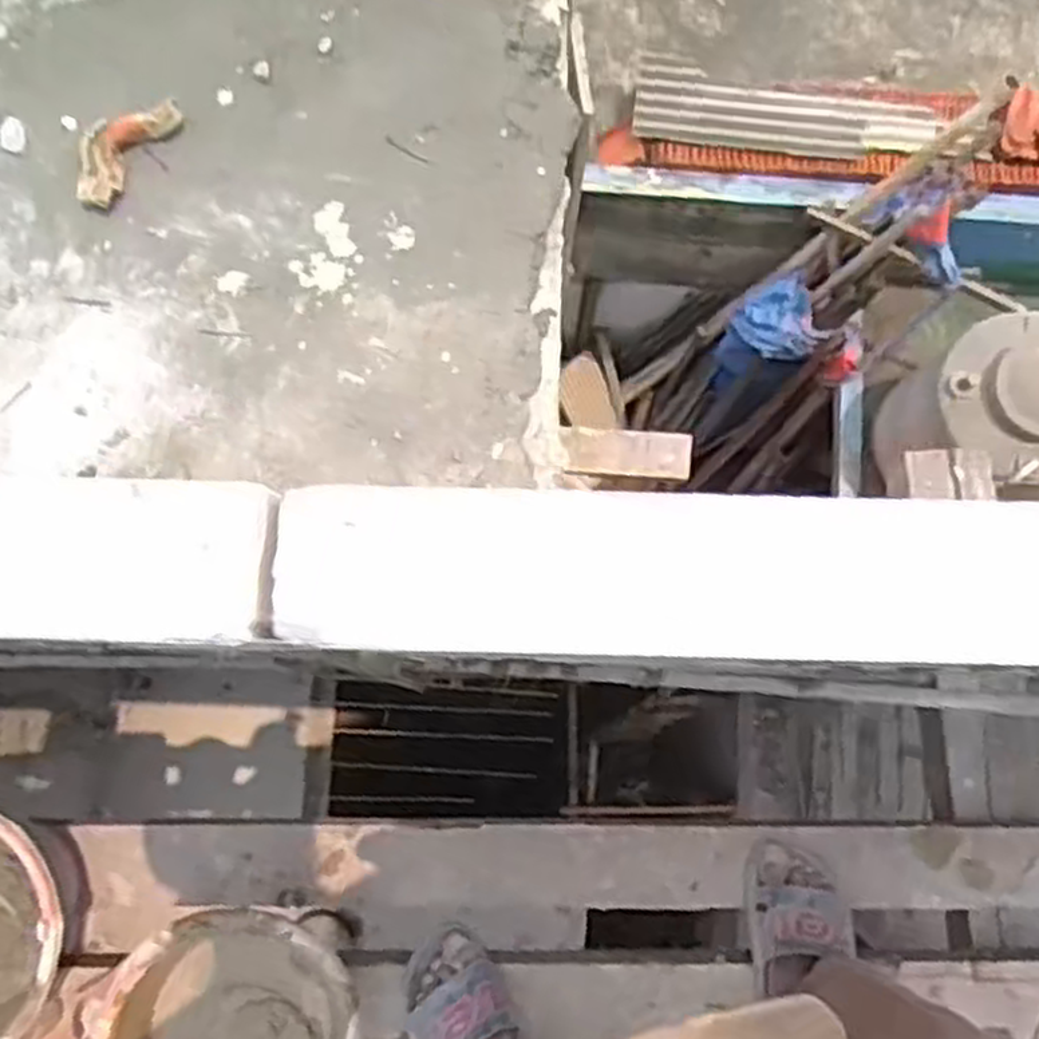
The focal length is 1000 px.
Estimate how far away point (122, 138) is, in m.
1.337
